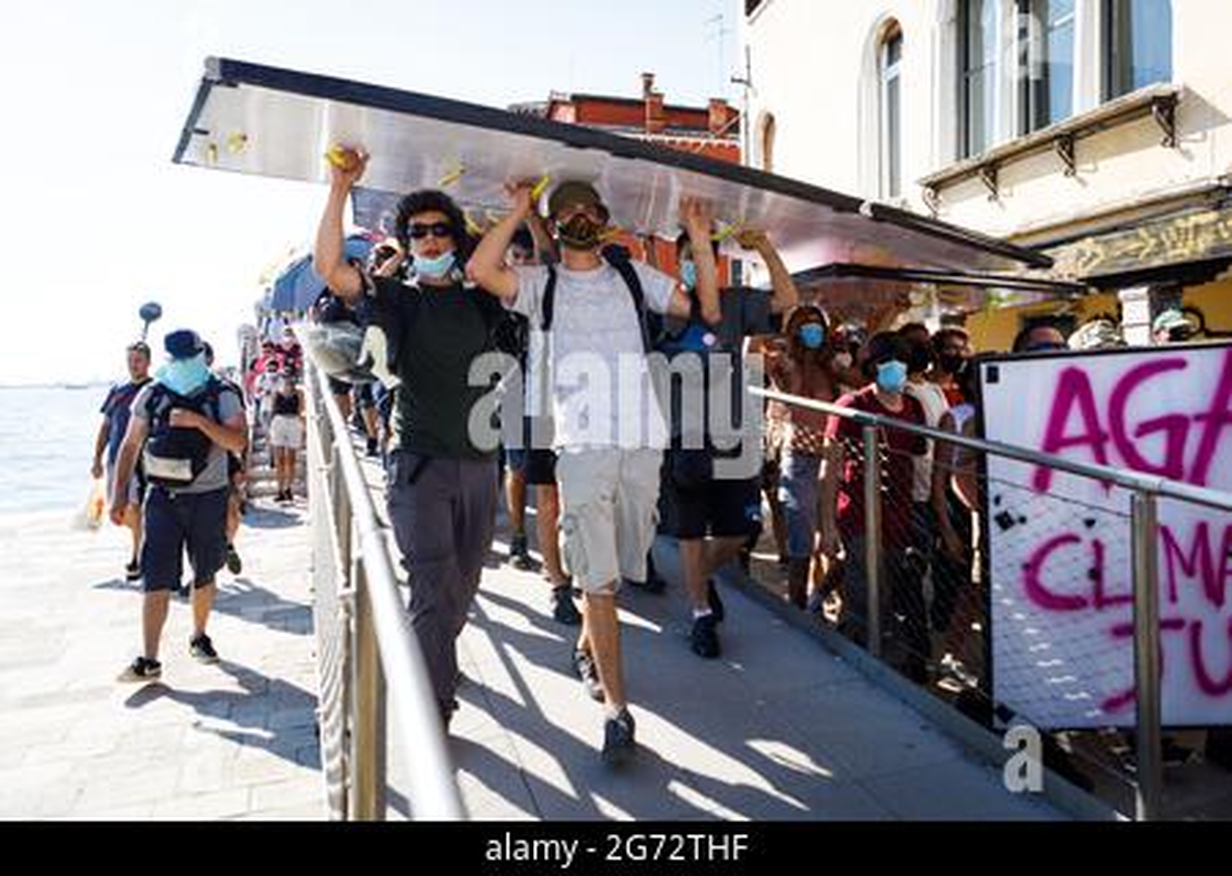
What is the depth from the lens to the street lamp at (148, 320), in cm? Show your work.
Edge pixels: (142, 303), (146, 340)
Actual size across the line of sight ≈ 36.6 cm
Apparent size = √((146 - 142)² + (340 - 303)²) = 37 px
Focal length ≈ 890 px
Distance from the camera = focal length × actual size / apparent size = 890 × 36.6 / 37 = 880.4 cm
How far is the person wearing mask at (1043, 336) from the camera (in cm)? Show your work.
Edge pixels: (1014, 341), (1066, 338)
Actual size across the line of sight ≈ 29.7 cm
Apparent size = √((1066 - 1014)² + (341 - 338)²) = 52 px
Distance from the camera = focal length × actual size / apparent size = 890 × 29.7 / 52 = 508.3 cm
